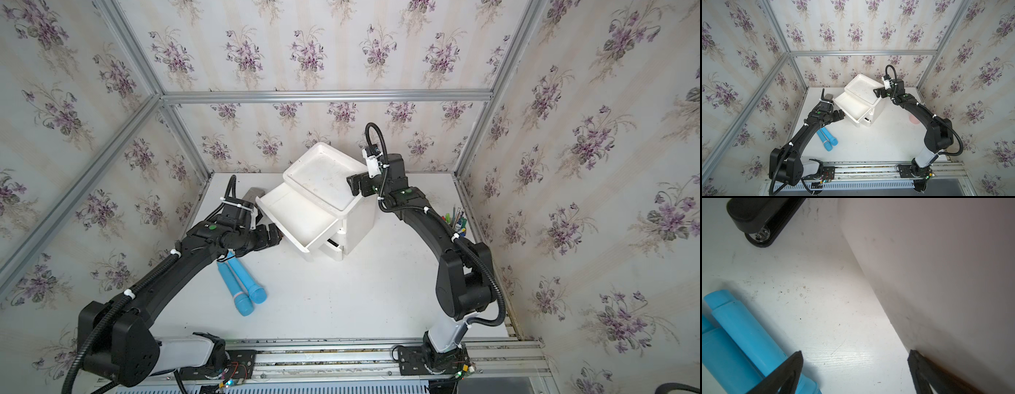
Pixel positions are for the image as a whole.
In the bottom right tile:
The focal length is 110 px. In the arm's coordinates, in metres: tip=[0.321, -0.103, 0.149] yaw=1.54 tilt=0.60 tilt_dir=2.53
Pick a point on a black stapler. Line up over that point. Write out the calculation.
Black stapler: pixel (757, 220)
Spot straight below the gripper: (832, 323)
Offset right in the image ≈ -0.102 m
Offset up in the image ≈ 0.142 m
Image right, in the arm's axes = (cos(yaw), sin(yaw)) = (cos(1.54), sin(1.54)) = (0.031, 1.000)
Image up, in the arm's axes = (-sin(yaw), cos(yaw)) = (-1.000, 0.031)
Move = offset right × image right + offset up × image up = -0.102 × (0.031, 1.000) + 0.142 × (-1.000, 0.031) = (-0.145, -0.098) m
New position = tip + move = (0.321, -0.103) + (-0.145, -0.098) = (0.176, -0.201) m
Distance to move = √((-0.145)² + (-0.098)²) = 0.175 m
Lined up to begin with (within 0.02 m)? 0.175 ≥ 0.02, so no
